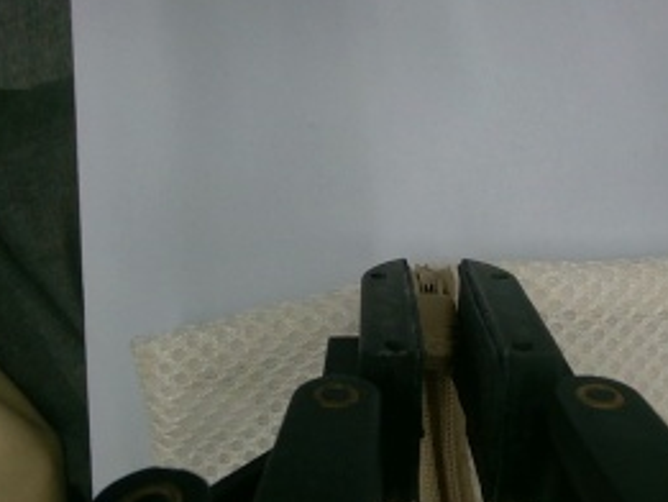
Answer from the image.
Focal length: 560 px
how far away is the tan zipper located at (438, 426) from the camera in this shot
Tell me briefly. Roughly 3.6 inches from the viewpoint.
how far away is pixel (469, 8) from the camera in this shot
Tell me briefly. Roughly 5.5 inches from the viewpoint.
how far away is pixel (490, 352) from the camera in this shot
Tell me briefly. Roughly 2.9 inches from the viewpoint.
